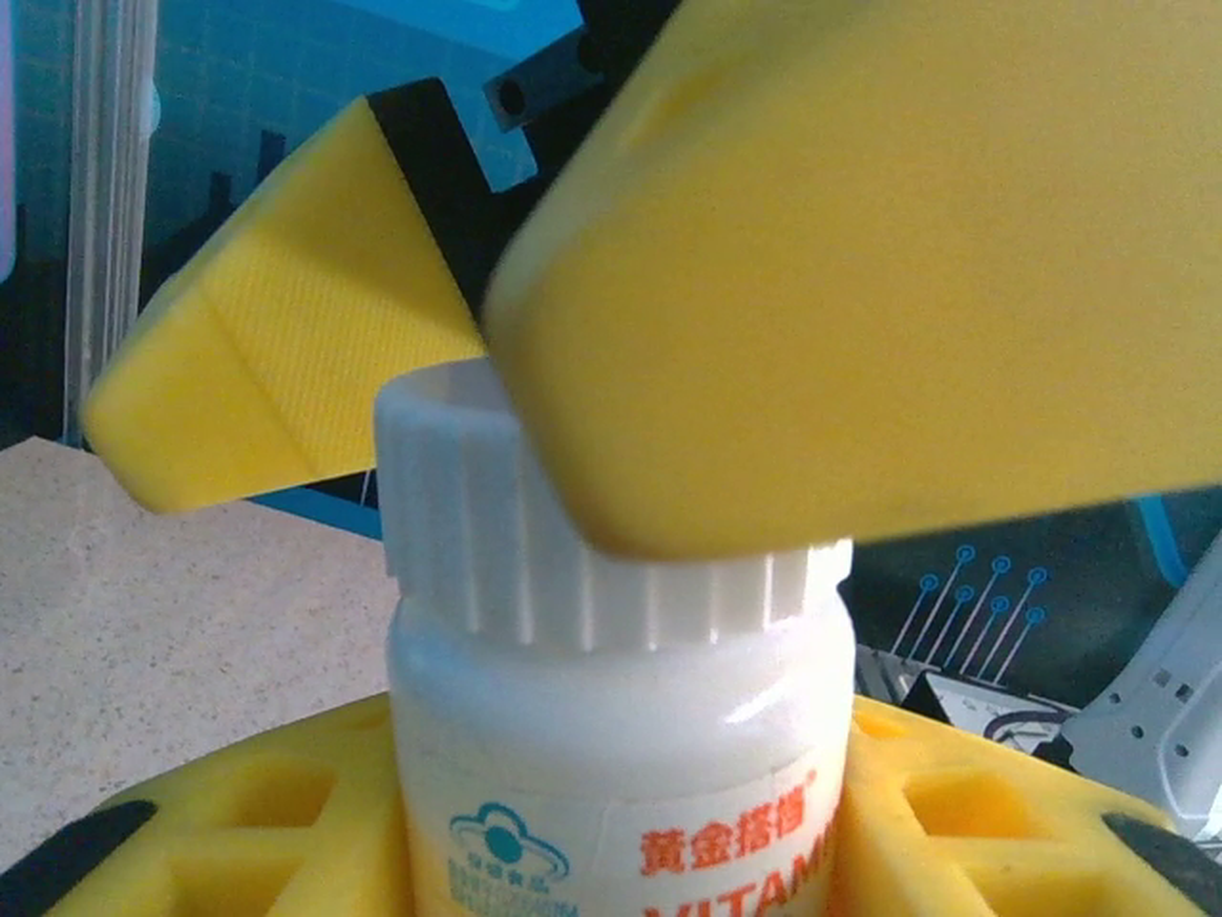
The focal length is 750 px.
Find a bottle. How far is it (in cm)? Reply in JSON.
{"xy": [621, 767], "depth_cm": 5.4}
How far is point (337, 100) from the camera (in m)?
0.59
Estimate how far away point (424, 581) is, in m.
0.06
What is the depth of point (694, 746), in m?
0.05
